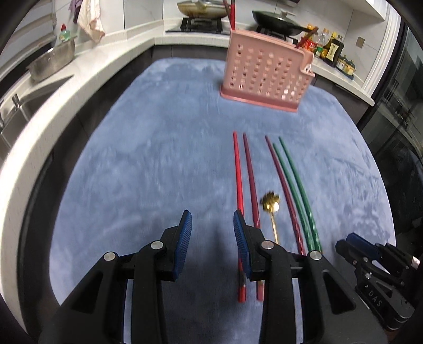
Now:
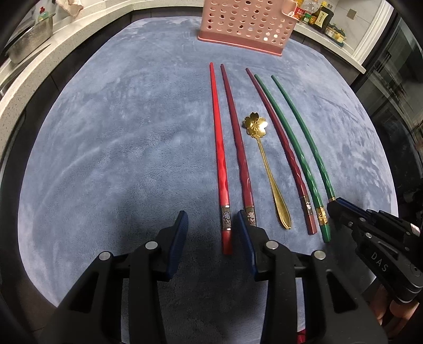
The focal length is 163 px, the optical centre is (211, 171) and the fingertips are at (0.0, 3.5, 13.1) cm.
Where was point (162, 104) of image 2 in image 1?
[194, 180]
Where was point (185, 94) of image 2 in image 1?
[213, 170]
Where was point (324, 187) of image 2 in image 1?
[322, 248]
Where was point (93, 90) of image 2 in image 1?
[125, 149]
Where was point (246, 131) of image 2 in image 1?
[262, 207]
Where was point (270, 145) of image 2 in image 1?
[281, 218]
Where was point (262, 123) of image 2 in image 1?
[276, 200]
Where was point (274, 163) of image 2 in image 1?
[283, 234]
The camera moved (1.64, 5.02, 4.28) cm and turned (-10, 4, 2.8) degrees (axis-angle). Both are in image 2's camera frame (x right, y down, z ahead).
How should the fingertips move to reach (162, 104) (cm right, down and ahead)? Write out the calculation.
Match in image 1: (194, 180)
Lens distortion: too large to triangulate
Depth ≈ 16.3 cm
Right of the camera ≈ -5.4 cm
Down from the camera ≈ -7.4 cm
From the fingertips = (right, down, depth) - fingertips = (-5.4, -7.4, 16.3) - (0.0, 3.5, 13.1) = (-5.4, -10.9, 3.2) cm
If I closed now, would that point be between the fingertips? no
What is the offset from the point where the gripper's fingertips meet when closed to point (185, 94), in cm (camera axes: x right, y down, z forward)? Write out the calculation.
Match in image 1: (213, 170)
Lens distortion: too large to triangulate
Depth ≈ 17.4 cm
Right of the camera ≈ -3.1 cm
Down from the camera ≈ -9.1 cm
From the fingertips = (right, down, depth) - fingertips = (-3.1, -9.1, 17.4) - (0.0, 3.5, 13.1) = (-3.1, -12.6, 4.3) cm
If I closed now, would that point be between the fingertips? no
